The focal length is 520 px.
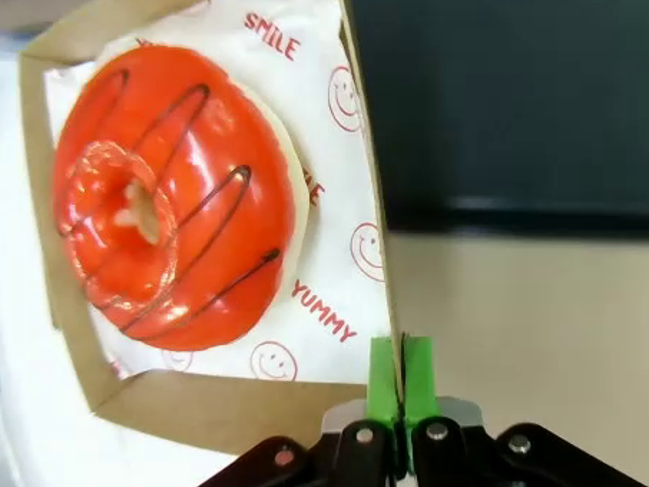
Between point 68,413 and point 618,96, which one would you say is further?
point 68,413

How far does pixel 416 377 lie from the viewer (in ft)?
0.397

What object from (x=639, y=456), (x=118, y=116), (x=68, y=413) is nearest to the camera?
(x=118, y=116)

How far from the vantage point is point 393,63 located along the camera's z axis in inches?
10.22

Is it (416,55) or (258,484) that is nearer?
(258,484)

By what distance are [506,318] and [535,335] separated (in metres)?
0.019

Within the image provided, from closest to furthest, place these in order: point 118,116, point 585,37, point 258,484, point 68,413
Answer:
point 258,484
point 118,116
point 585,37
point 68,413

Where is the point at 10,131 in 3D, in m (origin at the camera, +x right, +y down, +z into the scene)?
(-0.250, -0.084, 0.352)

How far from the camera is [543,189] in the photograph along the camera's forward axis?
248mm

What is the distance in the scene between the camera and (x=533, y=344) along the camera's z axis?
26.3 cm

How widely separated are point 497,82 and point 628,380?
0.180 meters

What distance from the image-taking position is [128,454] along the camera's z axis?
36.9cm

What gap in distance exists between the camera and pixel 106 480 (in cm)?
38.8

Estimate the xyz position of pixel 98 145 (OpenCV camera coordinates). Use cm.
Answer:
(-7.7, -3.2, 16.2)

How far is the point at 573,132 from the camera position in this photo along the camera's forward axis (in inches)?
9.35

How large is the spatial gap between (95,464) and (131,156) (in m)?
0.346

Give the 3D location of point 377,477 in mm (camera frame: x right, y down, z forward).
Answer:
(9, 42, 87)

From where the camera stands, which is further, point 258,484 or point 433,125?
point 433,125

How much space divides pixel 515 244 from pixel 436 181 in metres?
0.053

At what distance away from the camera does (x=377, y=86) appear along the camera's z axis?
0.265 meters

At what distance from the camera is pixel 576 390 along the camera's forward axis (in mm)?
260

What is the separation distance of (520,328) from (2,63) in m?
0.412
